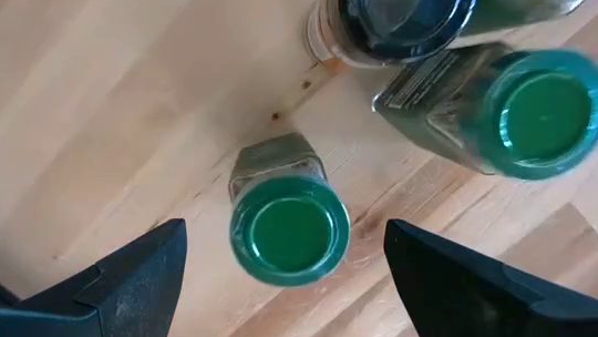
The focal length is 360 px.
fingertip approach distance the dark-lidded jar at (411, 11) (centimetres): 3
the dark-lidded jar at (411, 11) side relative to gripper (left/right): right
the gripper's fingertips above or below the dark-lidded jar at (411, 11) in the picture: below
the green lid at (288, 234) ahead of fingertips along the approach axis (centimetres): 2
